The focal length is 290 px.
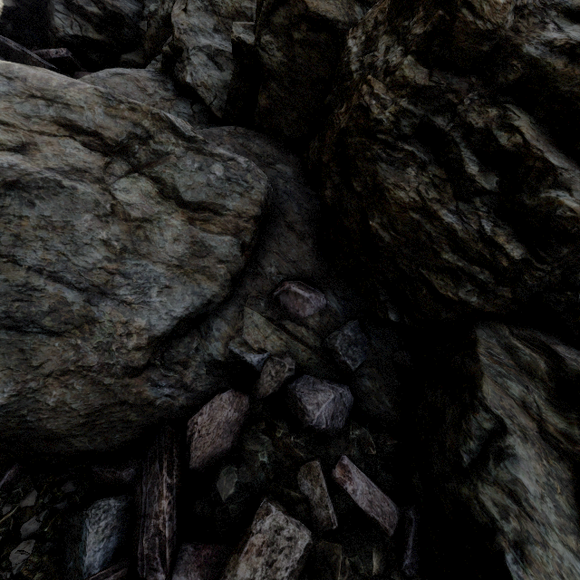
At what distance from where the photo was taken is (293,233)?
4.30 metres

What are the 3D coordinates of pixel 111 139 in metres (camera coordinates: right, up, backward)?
(-1.84, 1.55, -2.97)

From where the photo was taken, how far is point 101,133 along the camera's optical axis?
2.93 meters

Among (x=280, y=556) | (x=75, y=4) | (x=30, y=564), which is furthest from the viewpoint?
(x=75, y=4)

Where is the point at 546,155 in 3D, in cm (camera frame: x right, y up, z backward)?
(223, 117, -252)

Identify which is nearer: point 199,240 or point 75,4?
point 199,240

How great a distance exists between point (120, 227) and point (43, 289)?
2.89 ft

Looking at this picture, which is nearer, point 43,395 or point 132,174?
point 43,395

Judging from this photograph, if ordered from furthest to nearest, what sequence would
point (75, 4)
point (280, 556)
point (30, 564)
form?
1. point (75, 4)
2. point (30, 564)
3. point (280, 556)

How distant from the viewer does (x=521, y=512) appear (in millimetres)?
1992

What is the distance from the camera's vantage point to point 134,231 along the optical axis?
118 inches

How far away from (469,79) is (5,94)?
4.28 m

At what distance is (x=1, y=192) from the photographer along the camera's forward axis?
250 centimetres

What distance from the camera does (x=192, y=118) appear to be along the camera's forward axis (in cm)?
608

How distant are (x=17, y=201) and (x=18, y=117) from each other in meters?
0.80

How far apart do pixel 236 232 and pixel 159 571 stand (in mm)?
3243

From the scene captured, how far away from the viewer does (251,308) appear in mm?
3635

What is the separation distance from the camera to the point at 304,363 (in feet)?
11.4

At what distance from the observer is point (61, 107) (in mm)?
2773

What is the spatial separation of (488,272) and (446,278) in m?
0.36

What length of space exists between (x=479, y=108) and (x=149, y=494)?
15.1ft

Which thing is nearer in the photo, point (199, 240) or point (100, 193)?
point (100, 193)

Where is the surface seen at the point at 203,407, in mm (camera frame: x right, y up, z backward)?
(-884, -1198, -2961)
